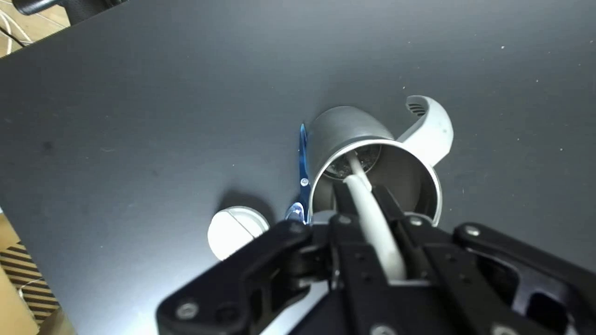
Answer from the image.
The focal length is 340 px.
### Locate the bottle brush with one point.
[375, 224]

